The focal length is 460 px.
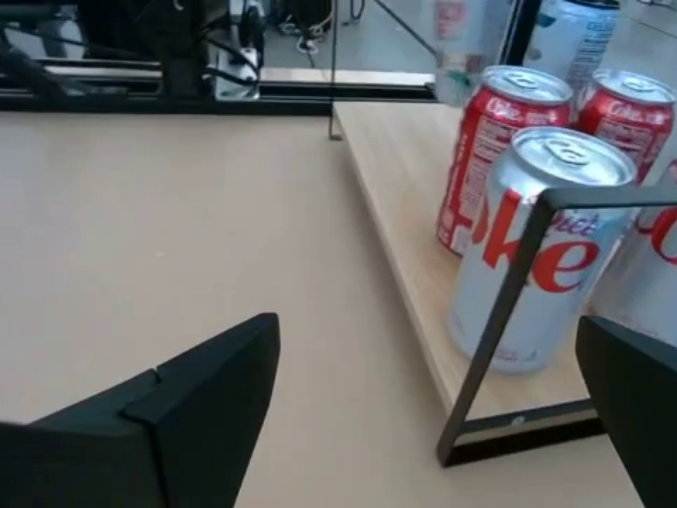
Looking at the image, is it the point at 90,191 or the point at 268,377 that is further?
the point at 90,191

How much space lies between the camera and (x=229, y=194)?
17.81 inches

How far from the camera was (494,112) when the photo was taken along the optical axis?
0.823 ft

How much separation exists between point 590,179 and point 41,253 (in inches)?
15.12

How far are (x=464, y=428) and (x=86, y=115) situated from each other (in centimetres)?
54.3

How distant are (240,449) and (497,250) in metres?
0.153

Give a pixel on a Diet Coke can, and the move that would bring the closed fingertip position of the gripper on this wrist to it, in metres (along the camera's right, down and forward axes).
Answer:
(563,289), offset (0.081, -0.003, 0.092)

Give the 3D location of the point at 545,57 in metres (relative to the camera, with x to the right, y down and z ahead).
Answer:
(0.157, -0.150, 0.331)

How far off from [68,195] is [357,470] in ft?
1.164

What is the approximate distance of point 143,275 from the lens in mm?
360

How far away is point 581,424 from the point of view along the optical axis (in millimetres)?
269

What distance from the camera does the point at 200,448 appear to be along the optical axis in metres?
0.073

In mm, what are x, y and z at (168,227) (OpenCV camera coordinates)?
(-143, -22, 406)

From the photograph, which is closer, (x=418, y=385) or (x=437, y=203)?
(x=418, y=385)

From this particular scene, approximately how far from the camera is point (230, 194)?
0.453m

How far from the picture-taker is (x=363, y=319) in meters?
0.335

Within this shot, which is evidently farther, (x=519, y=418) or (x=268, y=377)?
(x=519, y=418)

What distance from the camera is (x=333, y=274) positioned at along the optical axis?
372 millimetres
